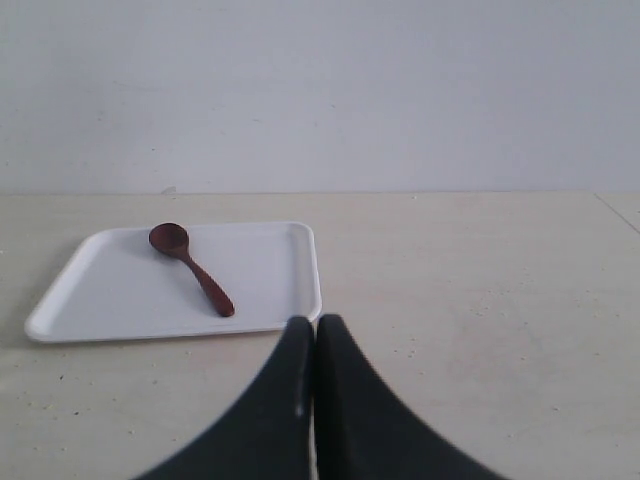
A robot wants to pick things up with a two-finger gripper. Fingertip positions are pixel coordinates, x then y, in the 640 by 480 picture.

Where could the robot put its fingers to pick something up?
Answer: [[179, 275], [209, 266]]

